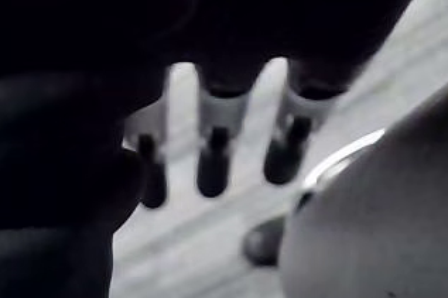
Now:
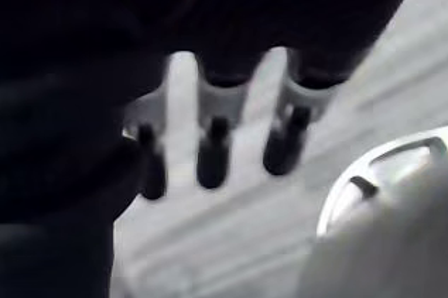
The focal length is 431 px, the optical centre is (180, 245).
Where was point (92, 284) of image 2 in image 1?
on the gripper
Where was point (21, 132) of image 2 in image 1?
on the gripper
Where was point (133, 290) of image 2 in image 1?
out of view
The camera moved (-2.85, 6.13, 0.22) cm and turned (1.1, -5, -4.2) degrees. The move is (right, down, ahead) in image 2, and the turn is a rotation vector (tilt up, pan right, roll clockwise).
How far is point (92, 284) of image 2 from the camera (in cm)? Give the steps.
In image 1: it moves with the camera, so can't triangulate
Estimated depth ≈ 6.3 cm
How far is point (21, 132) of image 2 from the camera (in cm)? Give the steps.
In image 1: it moves with the camera, so can't triangulate
Estimated depth ≈ 4.7 cm
